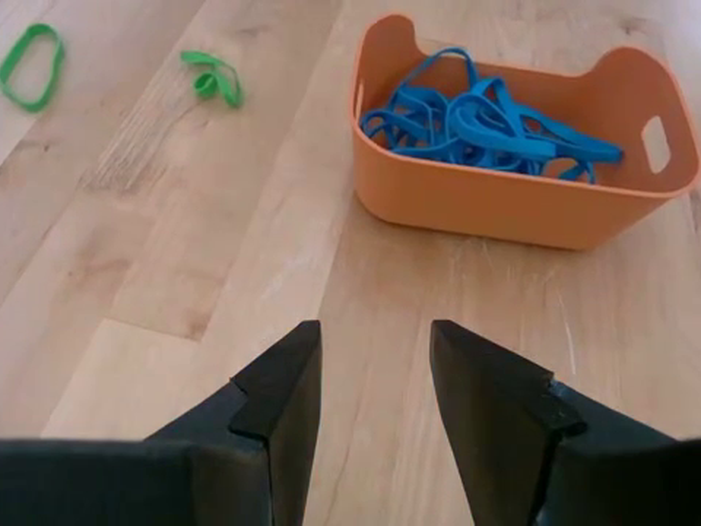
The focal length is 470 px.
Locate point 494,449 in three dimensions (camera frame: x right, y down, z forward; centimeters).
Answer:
(2.3, 3.0, 7.6)

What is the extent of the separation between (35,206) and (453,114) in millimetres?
216

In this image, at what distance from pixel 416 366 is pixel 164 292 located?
121 millimetres

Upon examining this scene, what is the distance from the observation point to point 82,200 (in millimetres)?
240

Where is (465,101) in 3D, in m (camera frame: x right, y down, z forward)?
(0.059, -0.084, 0.248)

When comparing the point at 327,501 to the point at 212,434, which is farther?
the point at 327,501

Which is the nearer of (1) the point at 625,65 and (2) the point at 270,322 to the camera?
(2) the point at 270,322

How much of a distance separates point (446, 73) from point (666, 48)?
0.202 meters

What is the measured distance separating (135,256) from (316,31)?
0.202 meters

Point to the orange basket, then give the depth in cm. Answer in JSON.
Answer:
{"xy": [522, 205], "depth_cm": 21.3}

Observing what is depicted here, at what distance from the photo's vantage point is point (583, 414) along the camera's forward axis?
0.065 m

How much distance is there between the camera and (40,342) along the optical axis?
0.660 feet

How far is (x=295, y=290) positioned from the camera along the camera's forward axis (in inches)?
8.86

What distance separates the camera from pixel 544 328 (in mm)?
227

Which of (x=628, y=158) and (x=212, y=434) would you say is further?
(x=628, y=158)

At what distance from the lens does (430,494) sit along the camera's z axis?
0.185 metres

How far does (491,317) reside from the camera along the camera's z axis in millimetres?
227

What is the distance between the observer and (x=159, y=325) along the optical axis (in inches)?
8.28
